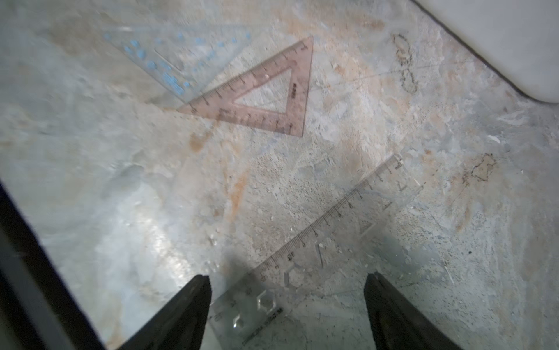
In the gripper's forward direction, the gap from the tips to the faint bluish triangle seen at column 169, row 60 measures 100 mm.
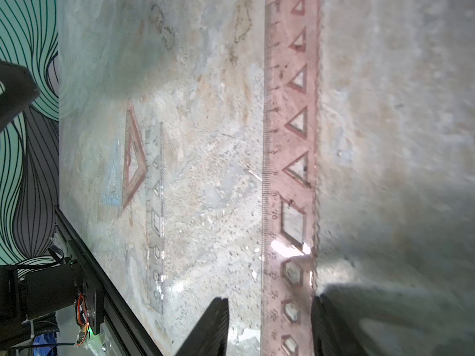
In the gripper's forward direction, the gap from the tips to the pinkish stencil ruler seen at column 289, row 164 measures 33 mm.
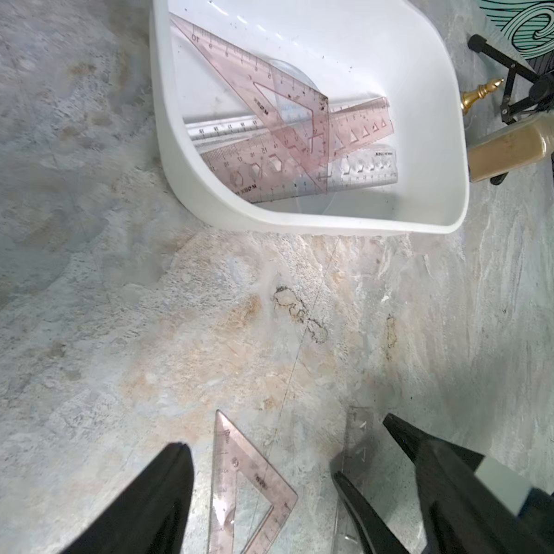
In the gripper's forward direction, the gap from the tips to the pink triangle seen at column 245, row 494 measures 55 mm.
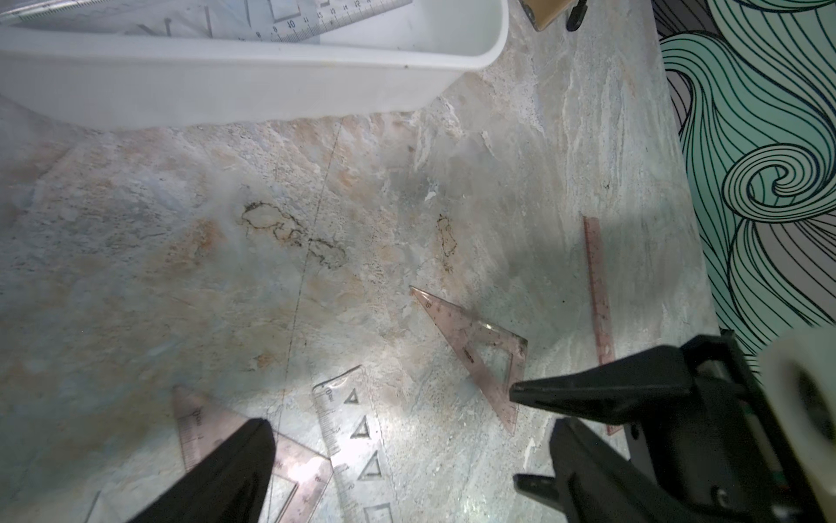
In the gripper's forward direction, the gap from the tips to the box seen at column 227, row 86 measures 68 mm.
